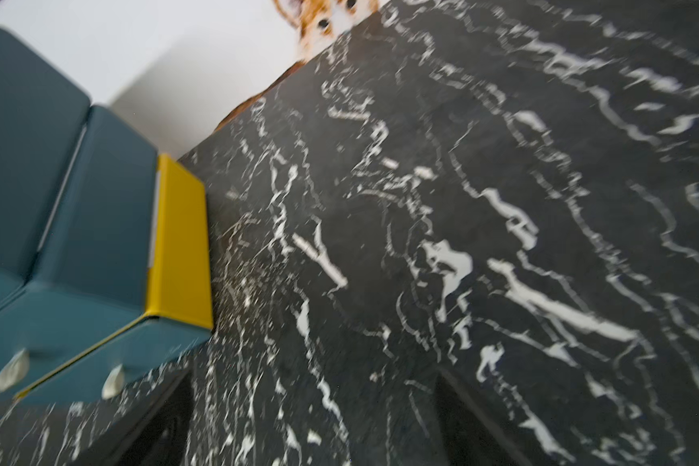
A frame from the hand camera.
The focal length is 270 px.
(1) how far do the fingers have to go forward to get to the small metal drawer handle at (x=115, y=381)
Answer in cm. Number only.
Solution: 10.3
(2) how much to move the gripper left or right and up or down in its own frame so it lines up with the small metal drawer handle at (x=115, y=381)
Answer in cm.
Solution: 18.8 left and 14.5 down
